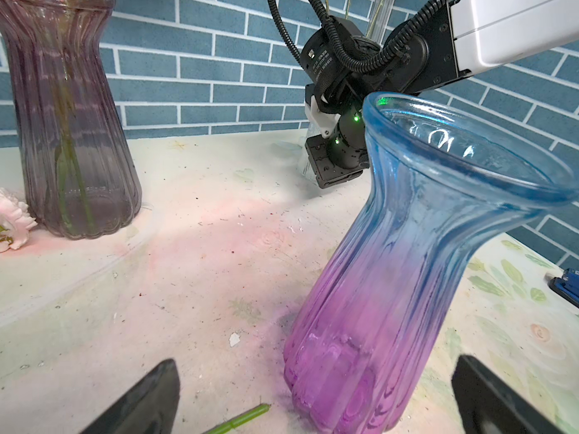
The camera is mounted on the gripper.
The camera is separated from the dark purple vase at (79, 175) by 28cm.
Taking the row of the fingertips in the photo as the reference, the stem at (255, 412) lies below it.
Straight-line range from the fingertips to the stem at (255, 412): 17cm.
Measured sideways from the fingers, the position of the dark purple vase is 24cm to the left.
